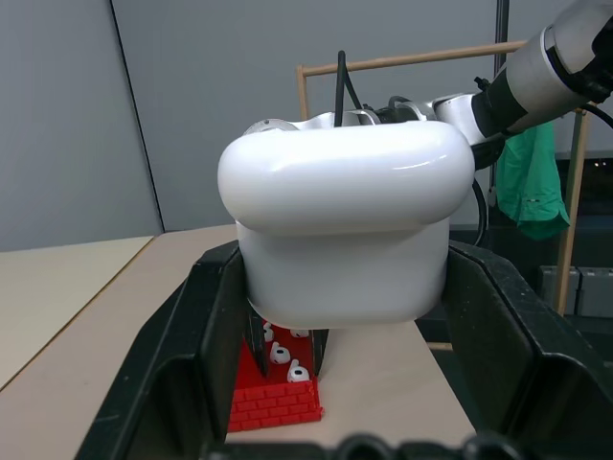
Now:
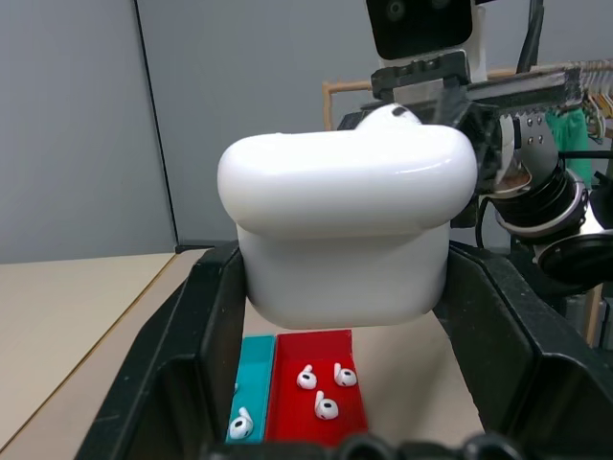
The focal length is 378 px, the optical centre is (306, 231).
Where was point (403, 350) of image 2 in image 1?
hidden
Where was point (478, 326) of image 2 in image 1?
on the gripper
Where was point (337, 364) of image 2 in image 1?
hidden
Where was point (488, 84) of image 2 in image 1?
moved
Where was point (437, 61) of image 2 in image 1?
moved
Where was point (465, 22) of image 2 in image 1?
moved
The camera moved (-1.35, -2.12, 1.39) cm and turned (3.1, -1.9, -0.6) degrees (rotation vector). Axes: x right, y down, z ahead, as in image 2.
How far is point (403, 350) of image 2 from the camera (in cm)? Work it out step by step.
Match in image 1: hidden, so can't triangulate
Estimated depth ≈ 35.8 cm
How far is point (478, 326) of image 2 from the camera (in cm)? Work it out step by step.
Match in image 1: it moves with the camera, so can't triangulate
Estimated depth ≈ 7.3 cm
